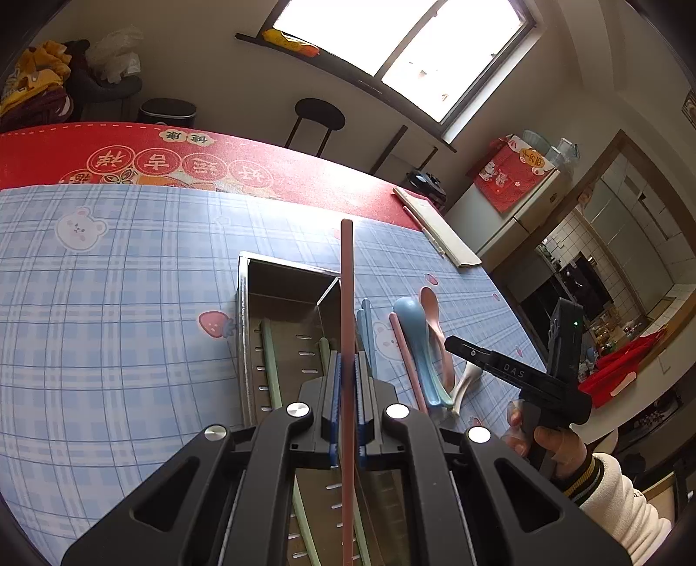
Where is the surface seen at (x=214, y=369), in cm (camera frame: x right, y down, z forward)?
(-9.4, 5.7, 16.9)

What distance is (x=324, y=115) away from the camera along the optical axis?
3.350 ft

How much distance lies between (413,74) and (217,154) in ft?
4.88

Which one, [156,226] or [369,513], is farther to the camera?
[156,226]

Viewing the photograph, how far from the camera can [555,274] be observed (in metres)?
2.75

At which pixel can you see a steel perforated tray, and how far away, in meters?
[283,305], 0.240 meters

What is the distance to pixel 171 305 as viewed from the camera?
178mm

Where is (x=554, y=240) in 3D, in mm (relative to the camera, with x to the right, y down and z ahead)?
(3109, -729, 3051)

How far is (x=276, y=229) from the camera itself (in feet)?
1.00

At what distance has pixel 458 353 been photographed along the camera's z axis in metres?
0.26

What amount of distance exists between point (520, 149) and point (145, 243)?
213.6 cm

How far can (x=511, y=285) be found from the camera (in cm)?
323.3

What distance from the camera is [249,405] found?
0.13 meters

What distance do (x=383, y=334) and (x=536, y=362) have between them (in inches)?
18.74

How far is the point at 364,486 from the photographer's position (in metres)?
0.16

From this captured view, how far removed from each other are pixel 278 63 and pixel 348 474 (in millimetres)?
1261

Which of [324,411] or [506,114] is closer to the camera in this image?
[324,411]

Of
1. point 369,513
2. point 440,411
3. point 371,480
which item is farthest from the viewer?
point 440,411
